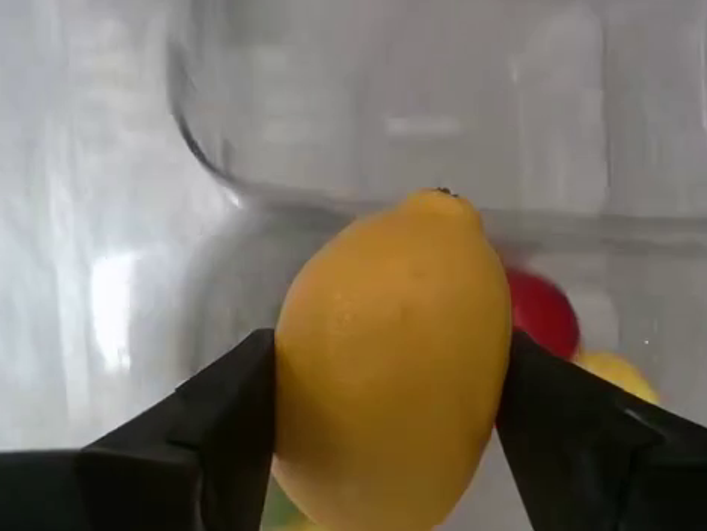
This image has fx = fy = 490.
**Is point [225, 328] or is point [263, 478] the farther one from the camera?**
point [225, 328]

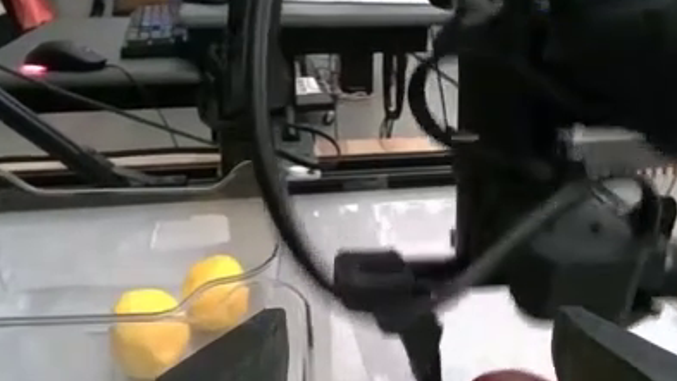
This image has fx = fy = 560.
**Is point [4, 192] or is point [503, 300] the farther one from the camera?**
point [4, 192]

